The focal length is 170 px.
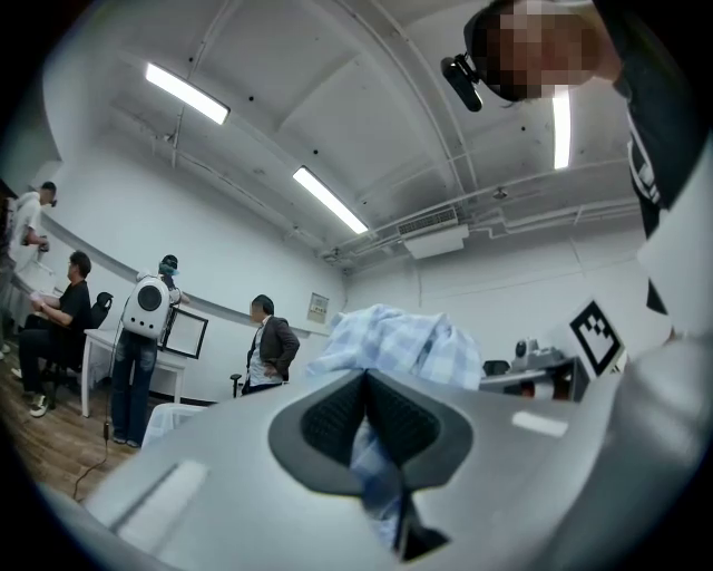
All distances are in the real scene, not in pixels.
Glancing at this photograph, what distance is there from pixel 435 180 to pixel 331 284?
274.7 cm

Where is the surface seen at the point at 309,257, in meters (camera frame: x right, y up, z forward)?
(-1.031, 0.536, 3.266)

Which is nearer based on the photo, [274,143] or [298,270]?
[274,143]

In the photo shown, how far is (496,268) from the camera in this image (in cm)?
213.5

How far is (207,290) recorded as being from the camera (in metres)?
1.832

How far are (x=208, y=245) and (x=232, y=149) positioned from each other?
4.523 feet

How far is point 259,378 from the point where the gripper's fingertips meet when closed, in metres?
1.559

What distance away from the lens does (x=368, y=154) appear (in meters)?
1.867

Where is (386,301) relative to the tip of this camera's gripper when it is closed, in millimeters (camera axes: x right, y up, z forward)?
(471, -285, 3015)

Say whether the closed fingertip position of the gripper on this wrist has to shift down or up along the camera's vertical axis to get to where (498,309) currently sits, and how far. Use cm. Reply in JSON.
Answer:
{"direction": "down", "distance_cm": 30.6}

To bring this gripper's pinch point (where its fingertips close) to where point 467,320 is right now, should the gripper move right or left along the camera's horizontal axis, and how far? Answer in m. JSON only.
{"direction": "right", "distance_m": 1.534}

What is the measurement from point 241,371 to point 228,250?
5.970 ft

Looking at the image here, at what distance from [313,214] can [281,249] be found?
2.769 ft

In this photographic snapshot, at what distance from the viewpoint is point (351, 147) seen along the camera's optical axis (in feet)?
5.885

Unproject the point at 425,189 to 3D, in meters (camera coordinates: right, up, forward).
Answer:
(0.965, 1.421, 2.237)

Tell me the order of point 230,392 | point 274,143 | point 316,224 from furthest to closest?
1. point 316,224
2. point 230,392
3. point 274,143

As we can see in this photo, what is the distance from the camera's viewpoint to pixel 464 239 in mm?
2624

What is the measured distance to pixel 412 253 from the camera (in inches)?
107.94

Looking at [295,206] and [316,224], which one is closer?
[295,206]

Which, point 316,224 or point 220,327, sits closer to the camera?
point 220,327

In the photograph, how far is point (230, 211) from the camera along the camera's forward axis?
83.90 inches

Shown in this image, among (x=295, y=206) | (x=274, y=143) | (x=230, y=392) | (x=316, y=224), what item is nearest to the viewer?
(x=274, y=143)

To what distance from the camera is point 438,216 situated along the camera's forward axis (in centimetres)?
208.3

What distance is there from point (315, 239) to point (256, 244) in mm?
1015

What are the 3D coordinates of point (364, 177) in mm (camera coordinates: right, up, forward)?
(62, 1534, 2199)

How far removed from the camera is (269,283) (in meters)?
2.564

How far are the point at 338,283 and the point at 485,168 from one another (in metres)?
3.453
